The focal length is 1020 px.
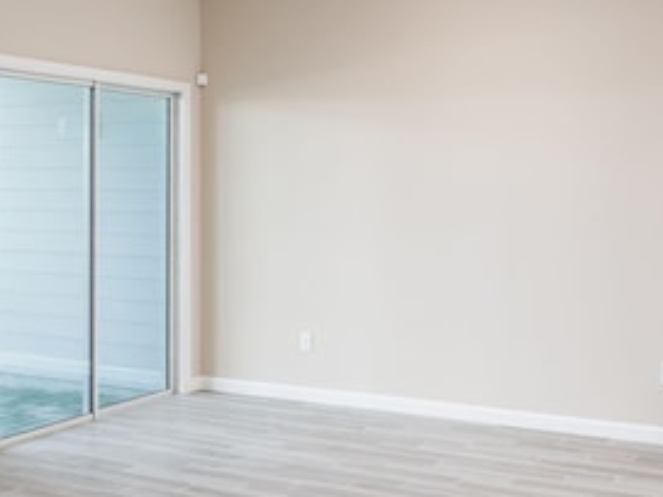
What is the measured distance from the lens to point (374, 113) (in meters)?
6.19

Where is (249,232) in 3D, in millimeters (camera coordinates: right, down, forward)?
(-536, -104, 6592)

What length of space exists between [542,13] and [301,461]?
2.77 meters

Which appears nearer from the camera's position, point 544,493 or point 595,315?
point 544,493

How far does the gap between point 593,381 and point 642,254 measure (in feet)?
2.40

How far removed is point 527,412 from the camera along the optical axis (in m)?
5.88

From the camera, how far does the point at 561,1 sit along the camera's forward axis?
568 centimetres

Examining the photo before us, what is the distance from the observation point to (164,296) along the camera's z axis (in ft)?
21.5

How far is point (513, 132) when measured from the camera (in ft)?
19.2

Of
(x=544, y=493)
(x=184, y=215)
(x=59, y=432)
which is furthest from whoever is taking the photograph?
(x=184, y=215)

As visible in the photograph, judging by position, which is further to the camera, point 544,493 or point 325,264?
point 325,264

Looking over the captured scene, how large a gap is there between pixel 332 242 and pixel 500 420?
1.43 m

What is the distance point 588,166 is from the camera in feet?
18.6

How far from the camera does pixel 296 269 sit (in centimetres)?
646

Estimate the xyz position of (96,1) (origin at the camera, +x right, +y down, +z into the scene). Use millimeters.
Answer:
(-1357, -1430, 5703)

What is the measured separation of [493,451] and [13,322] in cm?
259

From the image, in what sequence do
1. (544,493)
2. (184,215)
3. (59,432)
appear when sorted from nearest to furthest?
1. (544,493)
2. (59,432)
3. (184,215)

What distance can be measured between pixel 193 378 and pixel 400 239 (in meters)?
1.69

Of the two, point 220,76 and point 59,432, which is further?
point 220,76

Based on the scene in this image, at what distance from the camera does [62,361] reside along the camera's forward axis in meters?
5.70

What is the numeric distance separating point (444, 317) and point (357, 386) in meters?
0.71

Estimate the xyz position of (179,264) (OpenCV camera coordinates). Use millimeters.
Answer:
(-996, 103, 6571)

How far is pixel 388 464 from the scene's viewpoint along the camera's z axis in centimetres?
505
